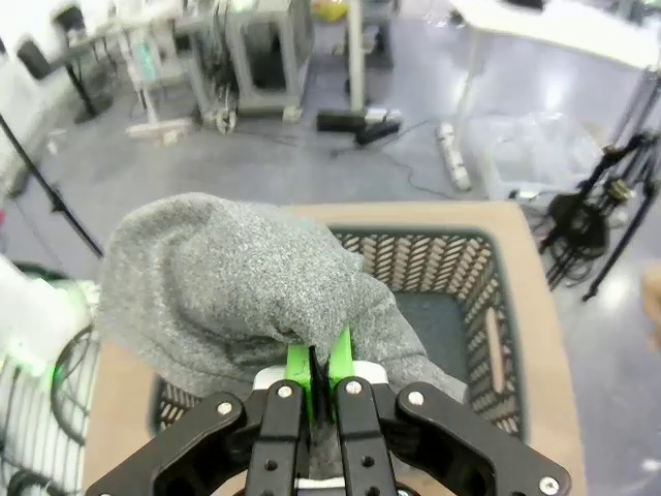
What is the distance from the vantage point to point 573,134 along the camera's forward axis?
1795 mm

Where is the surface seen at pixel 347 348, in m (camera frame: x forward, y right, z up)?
(0.122, 0.005, -0.029)

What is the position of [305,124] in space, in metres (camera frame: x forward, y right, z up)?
(2.032, -0.147, 0.761)

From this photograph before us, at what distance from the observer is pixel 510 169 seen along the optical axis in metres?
1.77

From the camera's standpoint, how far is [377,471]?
2.89 inches

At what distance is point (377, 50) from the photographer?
2338 millimetres

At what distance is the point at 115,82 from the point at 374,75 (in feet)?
7.11

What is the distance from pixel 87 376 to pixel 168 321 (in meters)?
0.58

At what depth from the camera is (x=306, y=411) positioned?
4.03 inches

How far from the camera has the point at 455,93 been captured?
7.165ft

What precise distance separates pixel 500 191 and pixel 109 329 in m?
1.72

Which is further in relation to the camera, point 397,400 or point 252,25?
point 252,25

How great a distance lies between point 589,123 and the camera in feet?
6.66

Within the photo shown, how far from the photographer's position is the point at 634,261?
1.43 meters

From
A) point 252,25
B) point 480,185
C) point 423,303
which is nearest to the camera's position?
point 423,303

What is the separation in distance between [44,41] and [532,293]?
3543 millimetres

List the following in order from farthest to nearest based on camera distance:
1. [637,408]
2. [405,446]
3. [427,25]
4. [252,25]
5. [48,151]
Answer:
[427,25], [48,151], [252,25], [637,408], [405,446]

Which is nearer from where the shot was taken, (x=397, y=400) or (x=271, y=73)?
(x=397, y=400)

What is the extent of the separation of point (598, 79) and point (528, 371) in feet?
11.11

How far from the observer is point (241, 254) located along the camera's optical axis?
0.423 ft

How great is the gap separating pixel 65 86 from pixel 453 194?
3.28 metres

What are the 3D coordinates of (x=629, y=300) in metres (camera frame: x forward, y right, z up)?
(1.321, 1.357, -0.184)
